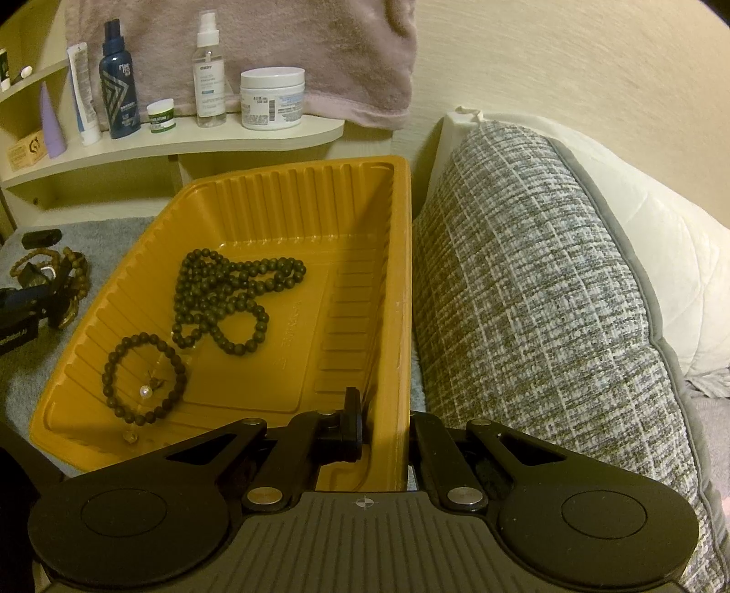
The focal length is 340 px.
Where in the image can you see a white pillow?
[662, 256]

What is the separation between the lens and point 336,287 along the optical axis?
9.79 inches

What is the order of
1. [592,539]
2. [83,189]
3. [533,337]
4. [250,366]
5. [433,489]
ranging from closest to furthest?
[592,539] → [433,489] → [533,337] → [250,366] → [83,189]

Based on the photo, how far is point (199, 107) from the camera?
0.876ft

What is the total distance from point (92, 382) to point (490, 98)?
47.0 cm

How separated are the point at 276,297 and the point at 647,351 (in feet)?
0.799

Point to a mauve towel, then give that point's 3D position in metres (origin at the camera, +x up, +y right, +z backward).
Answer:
(283, 50), at (0.269, -0.082, -0.262)

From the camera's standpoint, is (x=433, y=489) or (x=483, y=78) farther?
(x=483, y=78)

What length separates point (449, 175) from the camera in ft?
0.828

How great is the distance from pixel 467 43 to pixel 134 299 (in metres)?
0.416

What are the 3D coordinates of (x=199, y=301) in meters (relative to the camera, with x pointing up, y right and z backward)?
(0.011, -0.127, -0.240)

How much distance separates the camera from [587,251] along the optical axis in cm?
16.1

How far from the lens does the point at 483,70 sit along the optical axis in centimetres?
30.6

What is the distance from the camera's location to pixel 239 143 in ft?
0.874

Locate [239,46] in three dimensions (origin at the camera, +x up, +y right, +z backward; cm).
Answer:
(27.7, -12.8, -25.0)

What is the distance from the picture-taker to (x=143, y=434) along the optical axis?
0.173 metres

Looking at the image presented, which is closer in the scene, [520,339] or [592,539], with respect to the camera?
[592,539]

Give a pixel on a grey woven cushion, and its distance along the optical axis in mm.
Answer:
(539,283), 170 mm

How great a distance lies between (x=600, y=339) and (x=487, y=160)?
0.146 meters

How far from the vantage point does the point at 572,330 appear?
0.151 metres

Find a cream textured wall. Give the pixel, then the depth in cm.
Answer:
(570, 82), 29.6 cm
